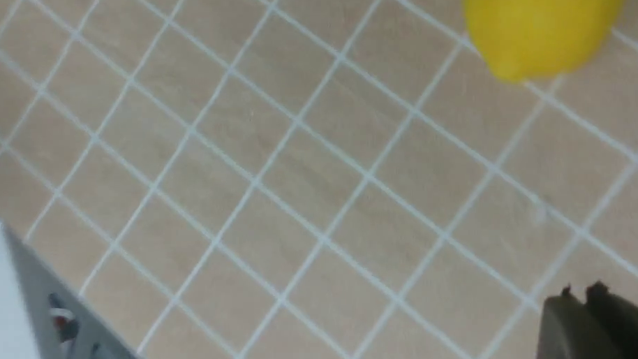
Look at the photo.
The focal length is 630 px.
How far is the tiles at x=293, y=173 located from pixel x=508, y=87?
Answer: 119 millimetres
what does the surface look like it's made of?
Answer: it looks like ceramic tile with pale grout lines.
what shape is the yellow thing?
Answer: rounded, with a blunt tip
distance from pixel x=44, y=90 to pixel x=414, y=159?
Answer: 235 millimetres
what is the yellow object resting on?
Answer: the tan tiled surface
